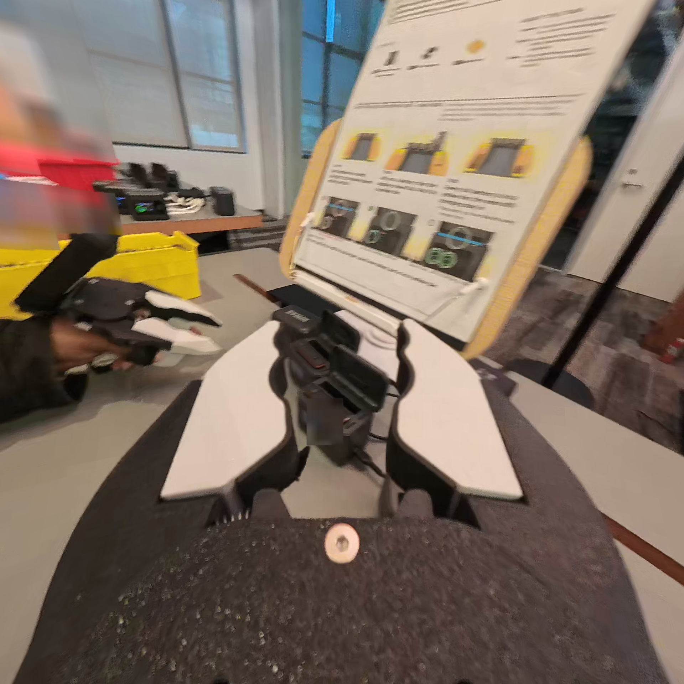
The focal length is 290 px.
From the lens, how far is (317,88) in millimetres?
4050

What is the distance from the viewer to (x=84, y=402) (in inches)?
12.80

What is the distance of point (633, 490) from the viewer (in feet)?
0.959

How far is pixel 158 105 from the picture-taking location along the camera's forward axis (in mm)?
3073

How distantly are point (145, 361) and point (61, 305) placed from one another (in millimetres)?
88

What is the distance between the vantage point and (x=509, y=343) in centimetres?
181.5

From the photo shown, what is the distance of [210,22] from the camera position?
3055 mm

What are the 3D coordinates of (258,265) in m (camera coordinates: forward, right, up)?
(0.728, -0.212, 0.193)

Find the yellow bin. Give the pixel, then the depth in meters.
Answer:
(147, 262), 0.464 meters

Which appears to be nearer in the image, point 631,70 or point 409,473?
point 409,473

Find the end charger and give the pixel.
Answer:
(335, 425)

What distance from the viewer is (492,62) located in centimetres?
28.2

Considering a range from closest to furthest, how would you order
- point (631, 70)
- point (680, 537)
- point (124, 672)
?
1. point (124, 672)
2. point (680, 537)
3. point (631, 70)

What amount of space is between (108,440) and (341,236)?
349 millimetres

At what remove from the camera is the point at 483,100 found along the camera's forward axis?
11.19 inches

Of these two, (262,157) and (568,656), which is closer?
(568,656)

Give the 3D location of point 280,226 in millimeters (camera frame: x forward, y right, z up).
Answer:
(3863, -822, 1551)

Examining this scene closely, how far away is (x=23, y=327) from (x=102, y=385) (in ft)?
0.319

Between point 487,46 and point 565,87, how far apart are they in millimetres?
99
